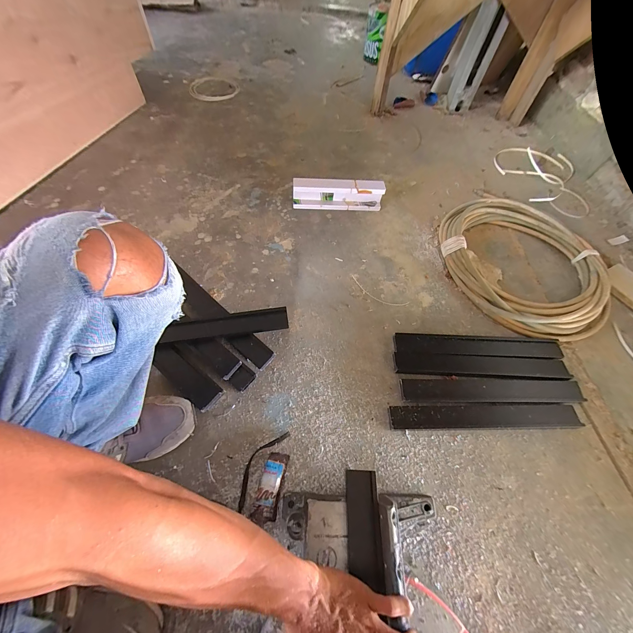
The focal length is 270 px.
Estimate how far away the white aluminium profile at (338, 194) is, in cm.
83.2
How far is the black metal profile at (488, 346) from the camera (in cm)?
62.9
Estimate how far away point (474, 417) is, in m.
0.537
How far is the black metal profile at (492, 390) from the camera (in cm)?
57.0
